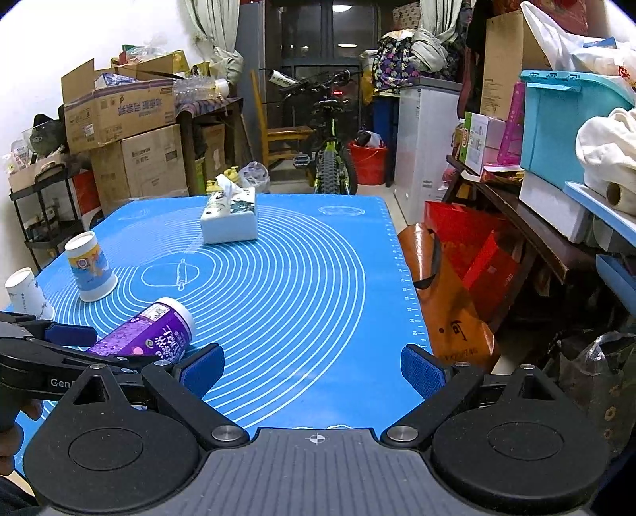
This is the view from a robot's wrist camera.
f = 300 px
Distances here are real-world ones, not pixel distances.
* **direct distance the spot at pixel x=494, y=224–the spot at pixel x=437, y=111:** 0.68 meters
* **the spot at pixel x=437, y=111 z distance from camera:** 1.19 meters
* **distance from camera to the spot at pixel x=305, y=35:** 2.35 meters
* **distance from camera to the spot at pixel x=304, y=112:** 2.82 meters
